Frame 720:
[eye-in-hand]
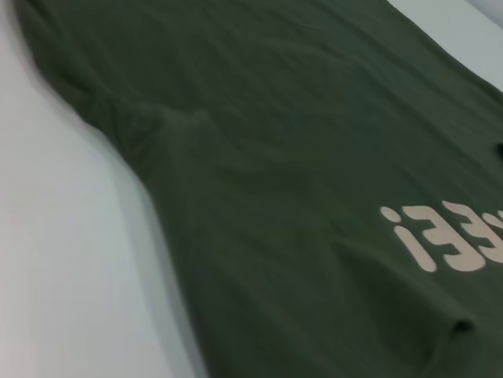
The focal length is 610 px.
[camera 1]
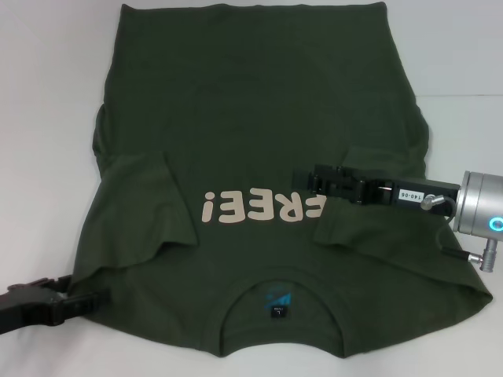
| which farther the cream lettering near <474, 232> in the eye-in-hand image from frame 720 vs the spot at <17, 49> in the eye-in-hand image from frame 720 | the cream lettering near <474, 232> in the eye-in-hand image from frame 720 |
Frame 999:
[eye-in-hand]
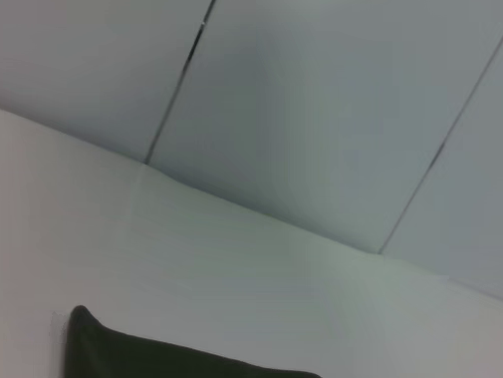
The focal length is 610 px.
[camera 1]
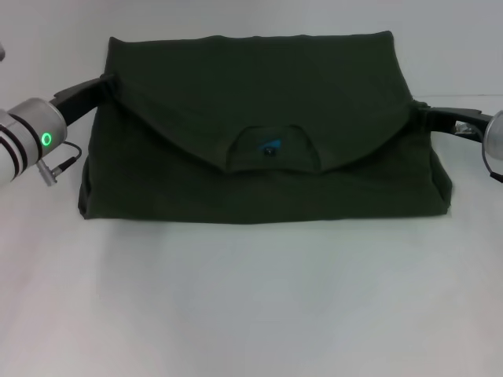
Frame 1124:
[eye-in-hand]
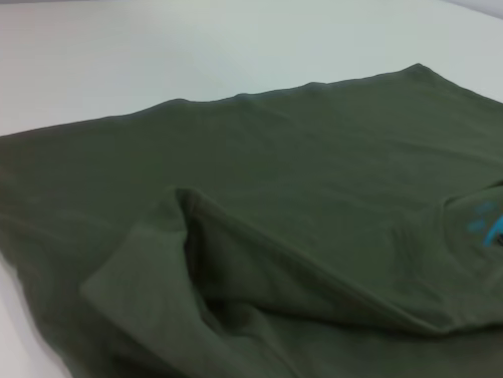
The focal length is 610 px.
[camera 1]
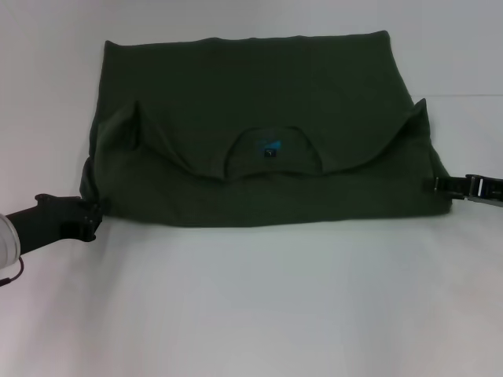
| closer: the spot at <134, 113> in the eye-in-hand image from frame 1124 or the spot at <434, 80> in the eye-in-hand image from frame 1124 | the spot at <134, 113> in the eye-in-hand image from frame 1124 |
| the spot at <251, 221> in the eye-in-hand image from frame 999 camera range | 81.4 centimetres |
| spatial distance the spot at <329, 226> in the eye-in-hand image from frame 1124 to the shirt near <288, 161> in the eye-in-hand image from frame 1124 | 9.6 centimetres |
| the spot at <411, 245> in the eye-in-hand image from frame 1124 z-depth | 38.1 centimetres |
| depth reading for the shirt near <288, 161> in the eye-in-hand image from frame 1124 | 47.5 centimetres |
